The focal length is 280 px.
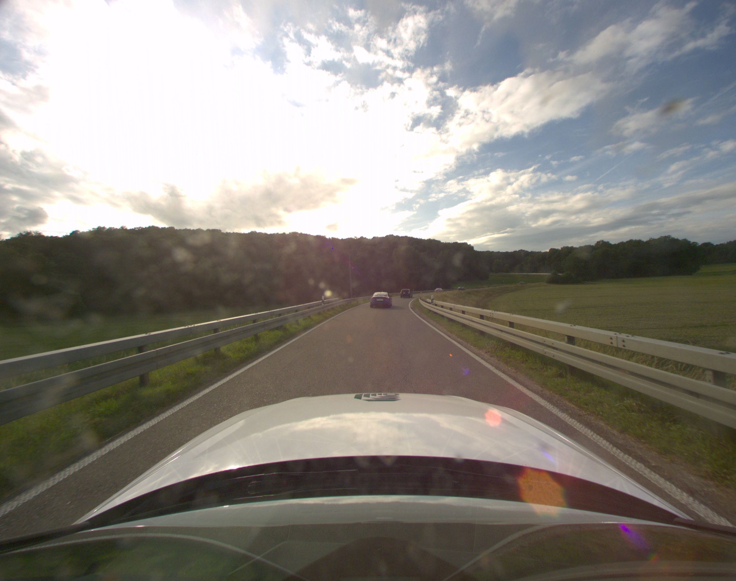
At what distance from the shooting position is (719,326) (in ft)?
105

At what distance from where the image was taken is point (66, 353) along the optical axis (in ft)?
102

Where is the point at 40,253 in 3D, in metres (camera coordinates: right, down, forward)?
(-91.11, -9.54, 75.38)

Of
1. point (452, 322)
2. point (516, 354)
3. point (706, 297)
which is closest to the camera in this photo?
point (516, 354)

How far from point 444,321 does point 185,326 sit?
2240 inches

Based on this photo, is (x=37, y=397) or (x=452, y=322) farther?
(x=452, y=322)

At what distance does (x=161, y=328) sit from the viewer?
51.4 m

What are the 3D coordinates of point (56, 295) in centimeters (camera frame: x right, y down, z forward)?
(-8795, 173, 7636)

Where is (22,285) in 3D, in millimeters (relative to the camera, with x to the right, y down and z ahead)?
(-90536, -802, 71111)

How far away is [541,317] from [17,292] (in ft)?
405

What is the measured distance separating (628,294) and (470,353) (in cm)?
9253

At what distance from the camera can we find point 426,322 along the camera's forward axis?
13909mm

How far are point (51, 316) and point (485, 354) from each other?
373 feet

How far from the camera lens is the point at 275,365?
6255mm

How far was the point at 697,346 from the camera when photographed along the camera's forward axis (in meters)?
24.0

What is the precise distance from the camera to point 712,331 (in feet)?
98.2

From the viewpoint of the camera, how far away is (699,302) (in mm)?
51043

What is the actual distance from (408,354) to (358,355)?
50.4 inches

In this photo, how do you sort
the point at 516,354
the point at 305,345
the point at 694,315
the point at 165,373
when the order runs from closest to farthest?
1. the point at 165,373
2. the point at 516,354
3. the point at 305,345
4. the point at 694,315

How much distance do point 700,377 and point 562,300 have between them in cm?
7894

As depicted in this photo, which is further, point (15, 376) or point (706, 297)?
point (706, 297)

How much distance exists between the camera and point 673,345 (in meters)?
25.5
